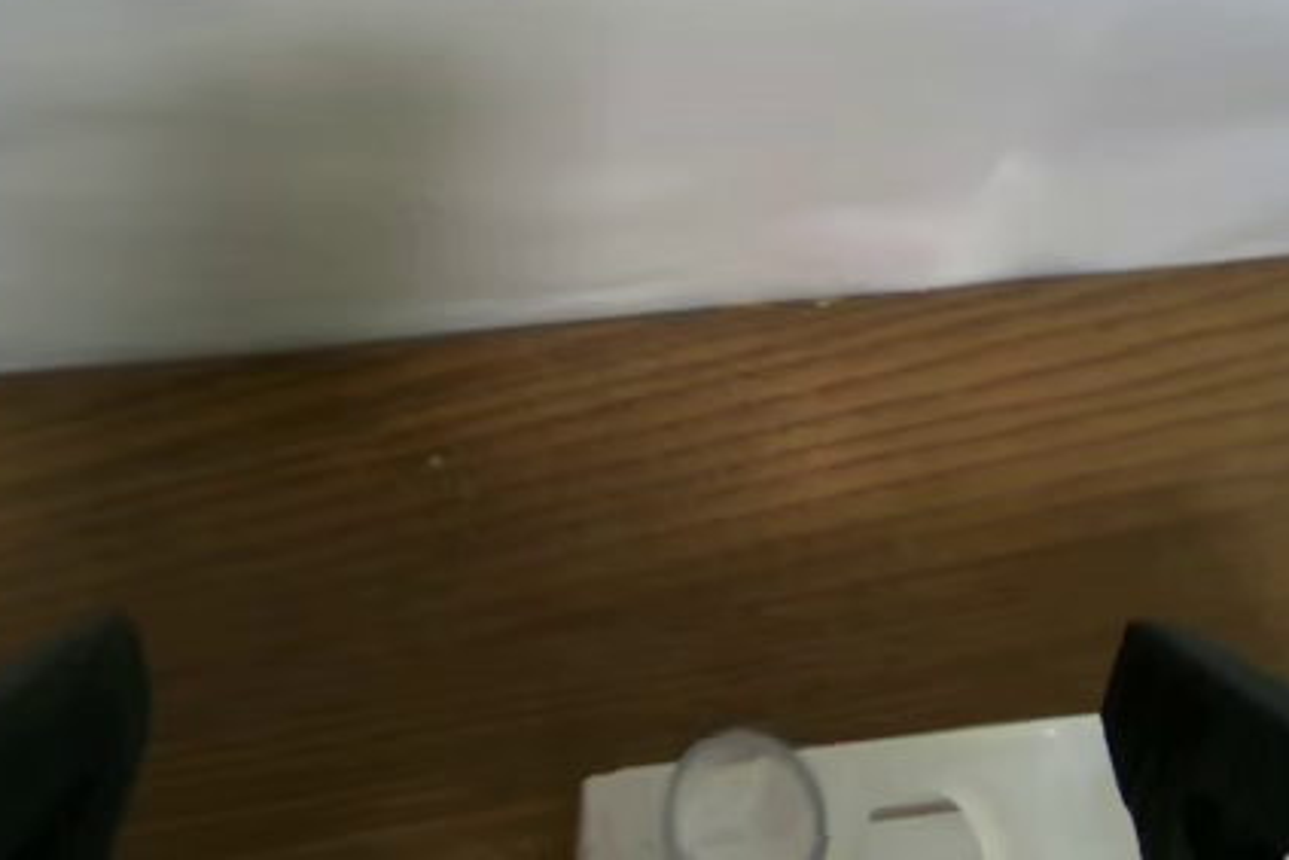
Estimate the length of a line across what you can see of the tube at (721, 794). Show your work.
Physical size ≈ 3.4 cm
Endpoints: (665, 794), (821, 794)
Size in the image = 821 - 665 = 156 px
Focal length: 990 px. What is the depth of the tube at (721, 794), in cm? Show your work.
Depth = focal length · physical size / size in the image = 990 · 3.4 / 156 = 21.6 cm
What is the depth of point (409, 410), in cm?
26.6
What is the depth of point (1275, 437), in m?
0.28
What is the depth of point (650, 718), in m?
0.23
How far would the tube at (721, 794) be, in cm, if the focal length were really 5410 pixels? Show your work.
Depth = focal length · physical size / size in the image = 5410 · 3.4 / 156 = 117.9 cm
